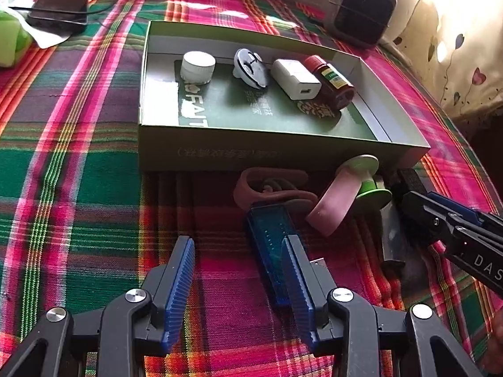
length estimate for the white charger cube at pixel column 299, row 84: 5.0 centimetres
